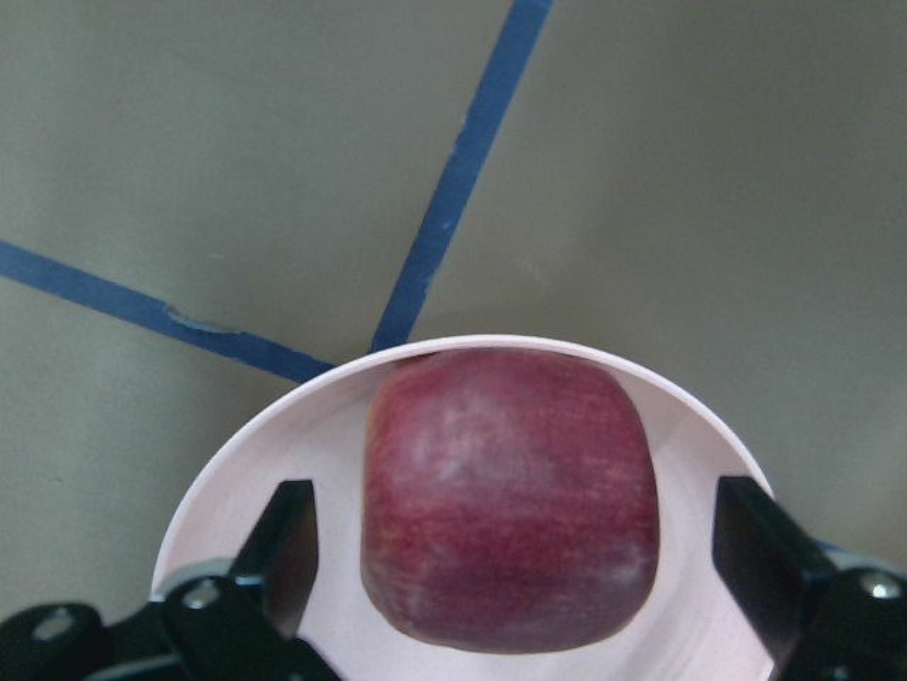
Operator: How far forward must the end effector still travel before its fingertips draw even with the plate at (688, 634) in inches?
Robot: Approximately 2.4 in
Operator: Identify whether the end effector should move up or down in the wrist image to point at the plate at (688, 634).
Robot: Down
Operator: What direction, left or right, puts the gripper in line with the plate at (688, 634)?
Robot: Right
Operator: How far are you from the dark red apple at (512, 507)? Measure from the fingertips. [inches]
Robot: Approximately 1.0 in
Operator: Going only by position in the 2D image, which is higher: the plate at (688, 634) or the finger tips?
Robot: The finger tips
